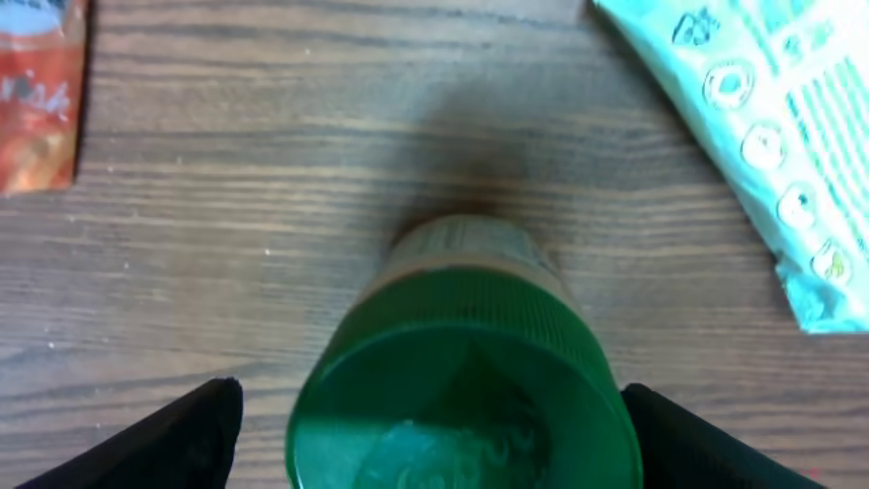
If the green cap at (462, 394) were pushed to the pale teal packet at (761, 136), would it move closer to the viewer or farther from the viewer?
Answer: Farther
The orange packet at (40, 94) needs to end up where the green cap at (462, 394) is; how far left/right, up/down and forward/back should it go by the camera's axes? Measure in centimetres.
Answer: 13cm to the right, 7cm down, 7cm back
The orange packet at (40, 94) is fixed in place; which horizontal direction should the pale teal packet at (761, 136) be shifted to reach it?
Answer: Left
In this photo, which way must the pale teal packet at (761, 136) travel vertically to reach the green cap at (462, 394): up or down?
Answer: Down
